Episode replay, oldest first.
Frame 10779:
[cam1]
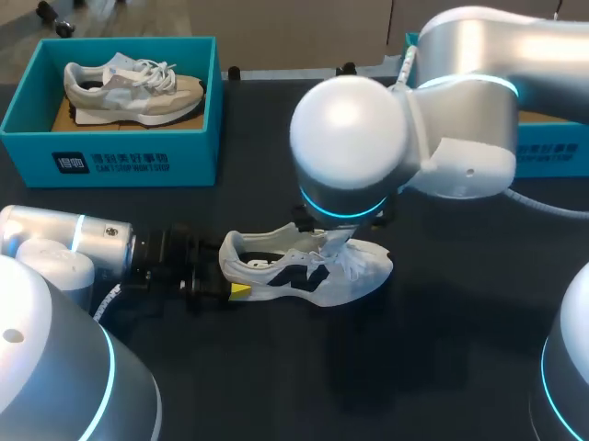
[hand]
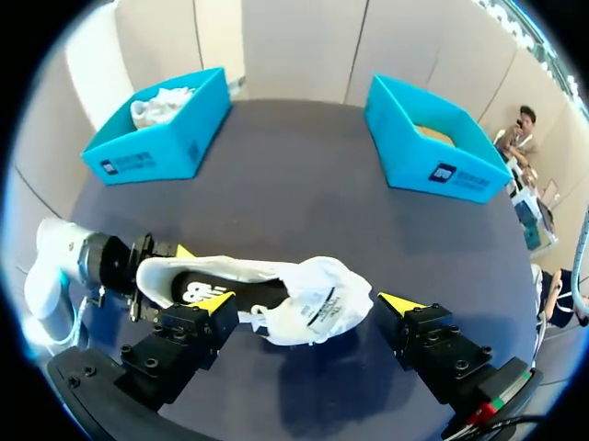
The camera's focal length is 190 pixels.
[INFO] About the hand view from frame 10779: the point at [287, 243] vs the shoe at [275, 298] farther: the point at [287, 243]
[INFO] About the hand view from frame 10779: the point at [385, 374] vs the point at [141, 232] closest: the point at [385, 374]
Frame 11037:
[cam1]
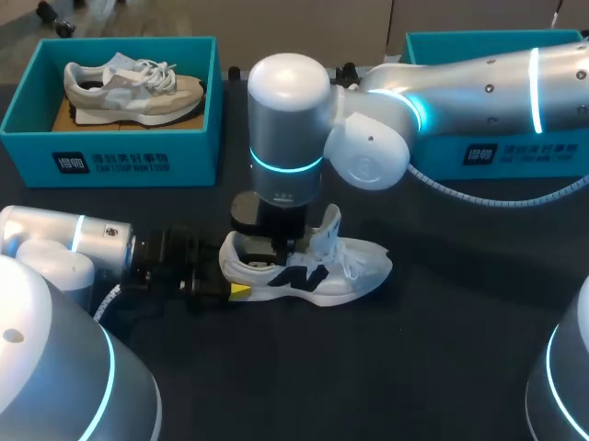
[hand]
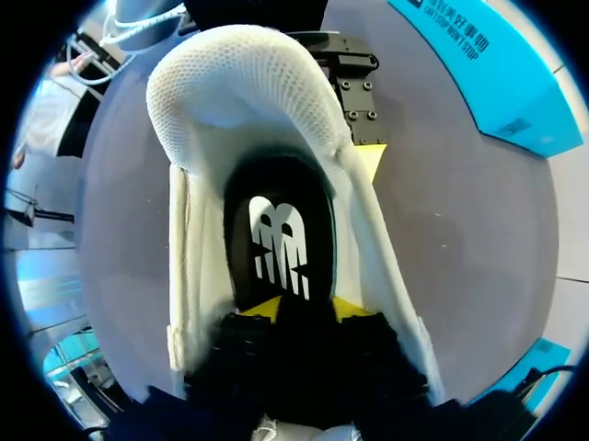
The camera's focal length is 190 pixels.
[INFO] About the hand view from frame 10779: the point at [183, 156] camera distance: 29 centimetres
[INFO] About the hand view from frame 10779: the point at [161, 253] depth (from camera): 22 centimetres
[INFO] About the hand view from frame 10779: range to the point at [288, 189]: 35 centimetres
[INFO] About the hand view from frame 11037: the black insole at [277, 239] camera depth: 10 centimetres
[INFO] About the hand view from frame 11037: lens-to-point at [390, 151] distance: 14 centimetres
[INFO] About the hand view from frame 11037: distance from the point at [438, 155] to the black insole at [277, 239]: 16 centimetres
